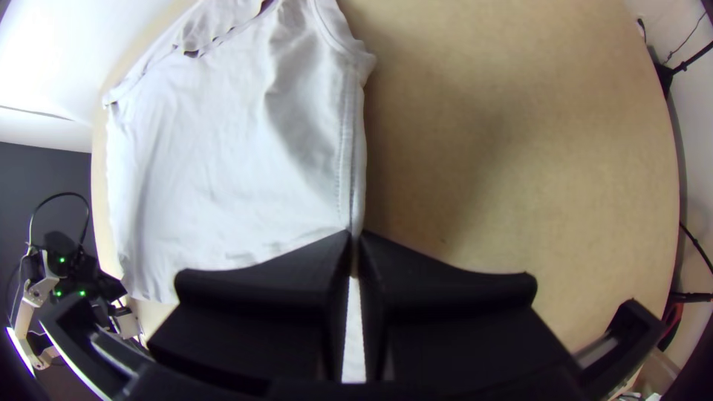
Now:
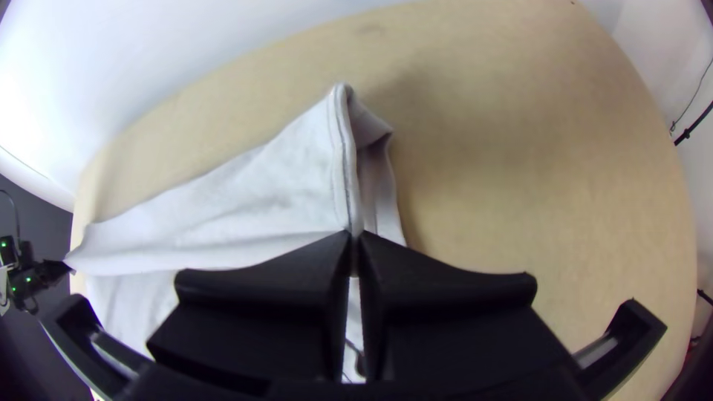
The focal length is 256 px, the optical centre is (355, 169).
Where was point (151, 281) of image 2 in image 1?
[176, 103]
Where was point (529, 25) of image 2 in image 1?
out of view
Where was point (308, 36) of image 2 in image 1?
out of view
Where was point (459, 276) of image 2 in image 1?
on the gripper
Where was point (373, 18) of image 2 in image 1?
out of view
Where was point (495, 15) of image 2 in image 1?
out of view
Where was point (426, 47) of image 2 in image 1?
out of view
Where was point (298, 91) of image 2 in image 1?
out of view
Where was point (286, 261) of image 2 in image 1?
on the gripper
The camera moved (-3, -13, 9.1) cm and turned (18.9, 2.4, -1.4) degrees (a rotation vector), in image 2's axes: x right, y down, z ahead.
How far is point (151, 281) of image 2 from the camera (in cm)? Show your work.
Match in image 1: (176, 103)
Lens distortion: too large to triangulate
Estimated depth ≈ 19.8 cm
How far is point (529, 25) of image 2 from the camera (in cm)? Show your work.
Match in image 1: out of view, so can't triangulate
Estimated depth ≈ 19.3 cm
